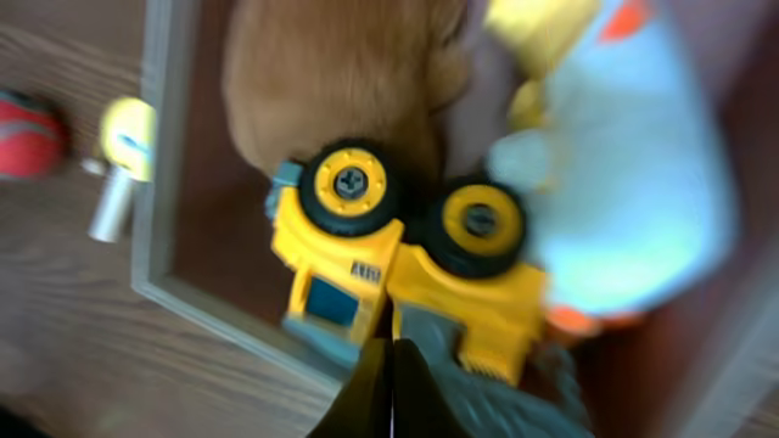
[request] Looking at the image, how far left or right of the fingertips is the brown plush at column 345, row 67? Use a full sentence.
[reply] The side-to-side move that centers the gripper on the brown plush at column 345, row 67 is 1.4 cm to the left.
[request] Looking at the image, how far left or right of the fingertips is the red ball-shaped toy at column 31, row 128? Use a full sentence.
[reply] The side-to-side move that centers the gripper on the red ball-shaped toy at column 31, row 128 is 22.5 cm to the left.
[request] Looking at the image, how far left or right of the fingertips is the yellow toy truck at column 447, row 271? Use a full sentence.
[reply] The side-to-side move that centers the gripper on the yellow toy truck at column 447, row 271 is 1.9 cm to the right.
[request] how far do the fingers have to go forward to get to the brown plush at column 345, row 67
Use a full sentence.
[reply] To be level with the brown plush at column 345, row 67, the gripper must still advance 7.0 cm.
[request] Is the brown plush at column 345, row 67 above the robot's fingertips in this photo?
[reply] Yes.
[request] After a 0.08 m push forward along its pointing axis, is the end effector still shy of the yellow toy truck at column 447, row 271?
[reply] No.
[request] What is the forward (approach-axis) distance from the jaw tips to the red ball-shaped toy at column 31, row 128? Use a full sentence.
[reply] The forward distance from the fingertips along the tool axis to the red ball-shaped toy at column 31, row 128 is 17.4 cm.
